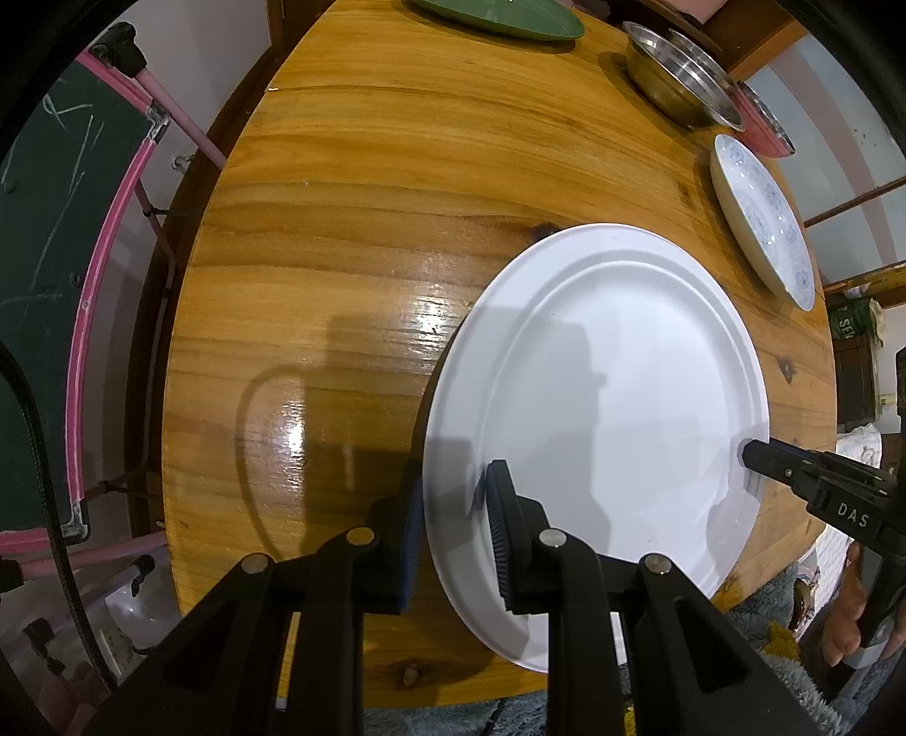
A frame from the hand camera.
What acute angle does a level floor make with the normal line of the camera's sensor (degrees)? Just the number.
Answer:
76
